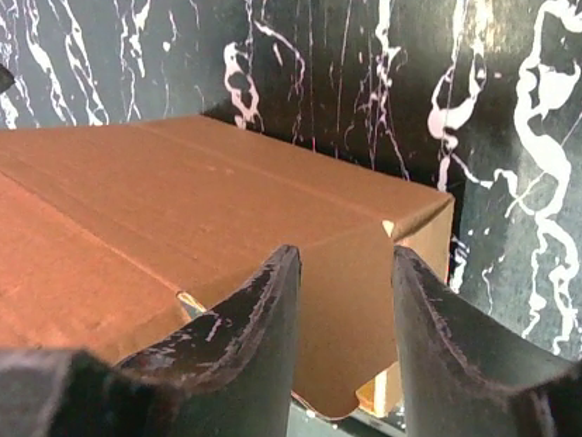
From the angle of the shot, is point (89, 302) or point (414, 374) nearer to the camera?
point (414, 374)

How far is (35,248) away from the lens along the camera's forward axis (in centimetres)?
17.2

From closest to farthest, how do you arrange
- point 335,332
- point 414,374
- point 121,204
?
point 414,374, point 335,332, point 121,204

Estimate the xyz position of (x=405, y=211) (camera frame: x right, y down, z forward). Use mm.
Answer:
(46, -3, 218)

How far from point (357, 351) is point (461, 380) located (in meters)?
0.13

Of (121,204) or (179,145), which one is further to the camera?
(179,145)

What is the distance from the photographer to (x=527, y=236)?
0.23m

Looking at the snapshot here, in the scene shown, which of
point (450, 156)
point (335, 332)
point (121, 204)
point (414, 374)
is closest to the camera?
point (414, 374)

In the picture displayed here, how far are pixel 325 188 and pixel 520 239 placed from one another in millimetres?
89

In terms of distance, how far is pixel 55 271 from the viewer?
161 mm

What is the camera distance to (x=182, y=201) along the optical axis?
0.21m

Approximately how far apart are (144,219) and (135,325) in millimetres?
62

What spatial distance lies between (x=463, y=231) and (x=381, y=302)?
73mm

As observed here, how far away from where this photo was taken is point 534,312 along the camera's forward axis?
24.4 cm

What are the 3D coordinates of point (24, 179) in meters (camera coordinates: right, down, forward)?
(-0.101, -0.015, 0.221)

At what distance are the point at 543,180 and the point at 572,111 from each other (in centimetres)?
3.2

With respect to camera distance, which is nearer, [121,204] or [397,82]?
[121,204]

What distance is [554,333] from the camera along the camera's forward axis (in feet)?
0.79

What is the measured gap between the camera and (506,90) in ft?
0.70

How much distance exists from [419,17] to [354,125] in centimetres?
6.4

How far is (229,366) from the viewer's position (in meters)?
0.07

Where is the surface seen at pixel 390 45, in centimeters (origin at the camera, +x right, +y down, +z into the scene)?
(4.5, -7.8, 24.1)

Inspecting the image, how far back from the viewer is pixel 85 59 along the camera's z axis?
1.327 ft
